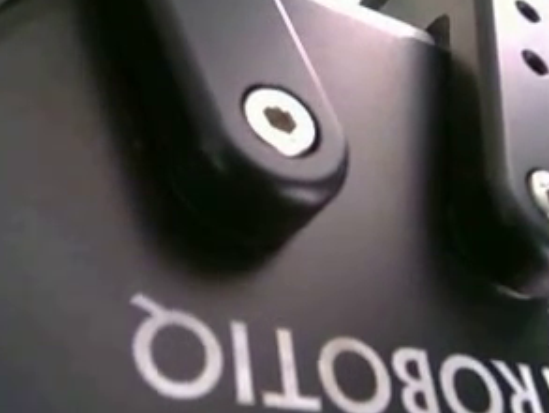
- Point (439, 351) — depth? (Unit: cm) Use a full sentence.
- From the lens, point (439, 351) is about 7.9 centimeters away.
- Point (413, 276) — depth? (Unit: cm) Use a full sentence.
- From the lens, point (413, 276) is about 8.3 centimeters away.
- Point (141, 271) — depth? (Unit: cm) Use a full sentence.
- From the lens, point (141, 271) is about 6.7 centimeters away.
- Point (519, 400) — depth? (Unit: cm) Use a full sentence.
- From the lens, point (519, 400) is about 8.1 centimeters away.
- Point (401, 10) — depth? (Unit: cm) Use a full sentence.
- From the lens, point (401, 10) is about 13.6 centimeters away.
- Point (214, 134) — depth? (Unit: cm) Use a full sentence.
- From the lens, point (214, 134) is about 6.9 centimeters away.
